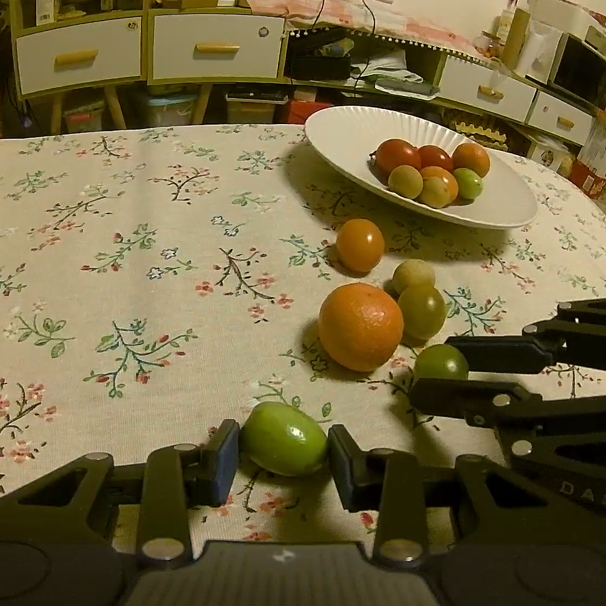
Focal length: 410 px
Measure the width of the smaller orange fruit at pixel (360, 245) from the image. Answer in a sentence.
The real-world width of the smaller orange fruit at pixel (360, 245) is close to 3.1 centimeters.
Measure the width of the green oval fruit at pixel (284, 441) from the image. Answer in a sentence.
The real-world width of the green oval fruit at pixel (284, 441) is close to 3.2 centimeters.
Camera distance of the floral cloth at pixel (116, 292)? Answer in a sentence.
The floral cloth at pixel (116, 292) lies at roughly 20.8 centimeters from the camera.
